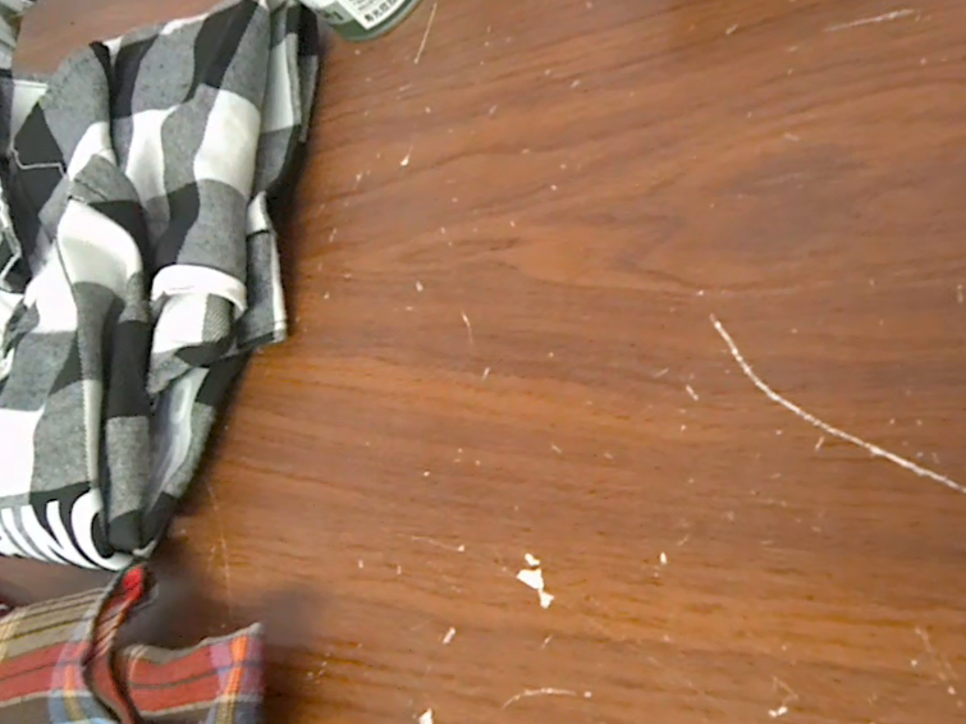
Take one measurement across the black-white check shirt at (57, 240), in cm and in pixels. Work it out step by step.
Physical span ≈ 23.0 cm
Endpoints: (18, 557), (81, 48)
Span in the image = √((81 - 18)² + (557 - 48)²) = 513 px
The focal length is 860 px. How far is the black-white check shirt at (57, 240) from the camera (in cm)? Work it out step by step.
Depth = focal length × physical span / span in the image = 860 × 23.0 / 513 = 38.6 cm
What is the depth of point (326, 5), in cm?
37.3
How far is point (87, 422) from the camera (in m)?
0.340
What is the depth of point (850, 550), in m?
0.215
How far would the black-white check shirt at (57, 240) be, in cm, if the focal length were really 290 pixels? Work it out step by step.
Depth = focal length × physical span / span in the image = 290 × 23.0 / 513 = 13.0 cm
